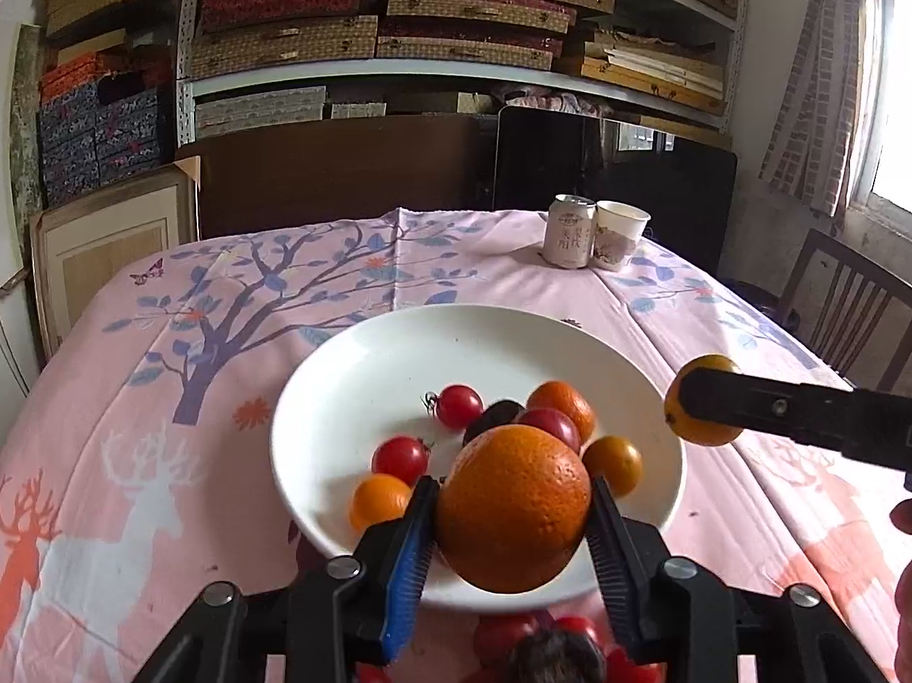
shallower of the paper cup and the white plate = white plate
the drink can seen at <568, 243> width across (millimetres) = 62
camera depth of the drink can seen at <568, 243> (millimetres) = 532
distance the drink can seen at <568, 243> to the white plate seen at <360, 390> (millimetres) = 355
